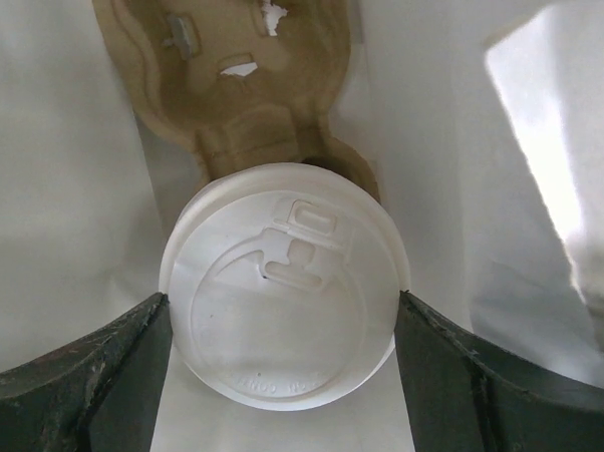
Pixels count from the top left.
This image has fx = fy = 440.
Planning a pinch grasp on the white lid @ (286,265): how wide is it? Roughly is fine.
8 cm.

